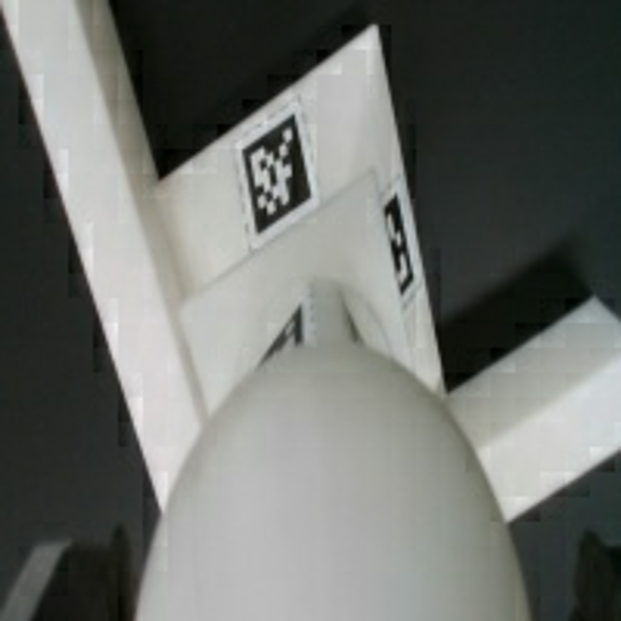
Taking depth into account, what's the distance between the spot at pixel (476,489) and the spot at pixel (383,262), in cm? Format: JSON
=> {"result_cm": 6.4}
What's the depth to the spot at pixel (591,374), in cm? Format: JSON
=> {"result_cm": 17.1}
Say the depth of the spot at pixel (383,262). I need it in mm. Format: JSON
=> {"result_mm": 130}
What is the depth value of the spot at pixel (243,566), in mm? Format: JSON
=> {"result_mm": 58}
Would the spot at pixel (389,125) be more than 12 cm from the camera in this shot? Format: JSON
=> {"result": true}
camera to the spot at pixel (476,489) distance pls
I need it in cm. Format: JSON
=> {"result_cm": 7.0}
